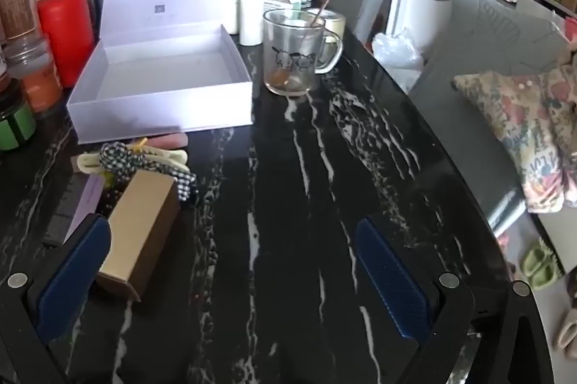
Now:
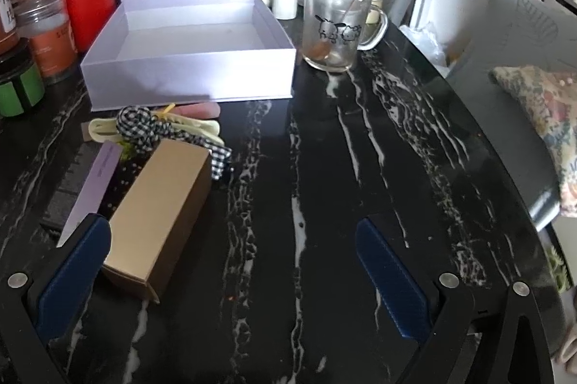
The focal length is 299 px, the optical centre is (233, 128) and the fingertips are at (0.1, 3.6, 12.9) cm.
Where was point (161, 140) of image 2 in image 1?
[136, 170]
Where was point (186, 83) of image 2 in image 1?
[159, 116]
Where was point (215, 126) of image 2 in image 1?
[183, 155]
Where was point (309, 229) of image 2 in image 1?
[262, 239]
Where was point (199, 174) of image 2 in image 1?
[168, 197]
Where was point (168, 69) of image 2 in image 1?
[142, 105]
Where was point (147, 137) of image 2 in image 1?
[125, 169]
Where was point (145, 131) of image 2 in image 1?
[123, 164]
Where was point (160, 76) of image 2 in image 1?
[135, 111]
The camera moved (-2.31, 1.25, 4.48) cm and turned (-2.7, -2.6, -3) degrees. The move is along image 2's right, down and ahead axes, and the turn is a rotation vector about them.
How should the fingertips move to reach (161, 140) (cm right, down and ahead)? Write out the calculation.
Same point in image 1: (136, 170)
Lens distortion: too large to triangulate
Estimated depth ≈ 20.1 cm
Right of the camera = (x - centre x) × depth / focal length = (161 - 233) × 20.1 / 299 = -4.8 cm
Down from the camera = (y - centre y) × depth / focal length = (140 - 128) × 20.1 / 299 = 0.8 cm
Offset = (right, down, depth) - fingertips = (-4.8, 0.8, 20.1) - (0.1, 3.6, 12.9) = (-4.9, -2.8, 7.2) cm
Is that point where the fingertips would close? no
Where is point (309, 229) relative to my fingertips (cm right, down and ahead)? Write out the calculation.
Same point in image 1: (262, 239)
Lens distortion: too large to triangulate
Estimated depth ≈ 19.9 cm
Right of the camera ≈ 5.4 cm
Down from the camera ≈ 7.2 cm
Offset = (right, down, depth) - fingertips = (5.4, 7.2, 19.9) - (0.1, 3.6, 12.9) = (5.3, 3.6, 7.0) cm
Is that point where the fingertips would close? no
